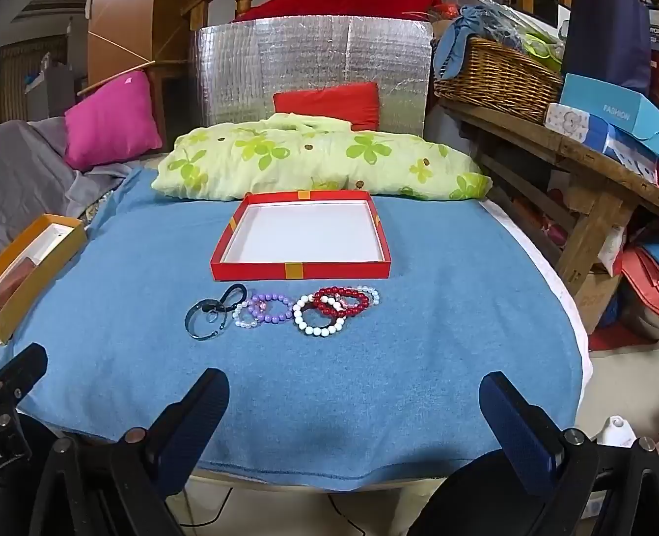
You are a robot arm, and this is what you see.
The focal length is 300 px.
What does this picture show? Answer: Two black grippers face a blue-covered surface holding a shallow open box and a row of bracelets.
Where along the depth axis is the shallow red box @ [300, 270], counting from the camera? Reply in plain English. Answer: That's 16.9 in.
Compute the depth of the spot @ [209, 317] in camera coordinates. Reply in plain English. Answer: Roughly 15.2 in.
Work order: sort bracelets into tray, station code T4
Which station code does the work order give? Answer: Station code T4
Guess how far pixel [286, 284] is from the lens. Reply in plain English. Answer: 17.0 in, roughly.
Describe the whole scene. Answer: A blue cloth covers a bed-like surface, with a red-rimmed box and several beaded bracelets laid out on it. Behind them are a green floral pillow, a red cushion and a silvery panel. A wooden table with a wicker basket and boxes stands on the right, and black grippers reach in from the bottom.
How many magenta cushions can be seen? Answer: There is one magenta cushion.
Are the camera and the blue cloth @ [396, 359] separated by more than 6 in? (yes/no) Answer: Yes
